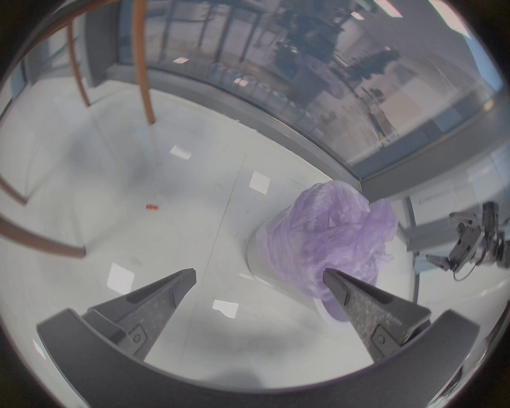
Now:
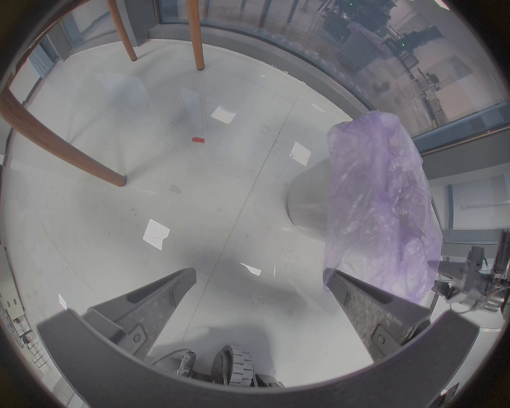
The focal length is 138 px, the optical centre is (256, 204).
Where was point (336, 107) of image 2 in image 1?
[287, 151]
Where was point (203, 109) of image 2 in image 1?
[156, 169]
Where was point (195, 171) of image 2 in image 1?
[153, 240]
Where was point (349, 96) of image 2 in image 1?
[299, 138]
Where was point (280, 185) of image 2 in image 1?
[238, 243]
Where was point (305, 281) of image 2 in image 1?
[278, 324]
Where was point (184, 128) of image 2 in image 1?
[137, 192]
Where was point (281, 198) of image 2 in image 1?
[241, 255]
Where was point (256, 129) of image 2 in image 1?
[210, 188]
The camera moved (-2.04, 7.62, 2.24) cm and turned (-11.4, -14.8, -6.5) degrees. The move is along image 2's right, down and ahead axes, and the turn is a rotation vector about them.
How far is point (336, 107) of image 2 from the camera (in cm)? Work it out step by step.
In image 1: (287, 151)
Lens distortion: too large to triangulate
Estimated depth ≈ 41.8 cm
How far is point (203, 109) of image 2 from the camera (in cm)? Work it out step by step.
In image 1: (156, 169)
Lens distortion: too large to triangulate
Estimated depth ≈ 30.7 cm
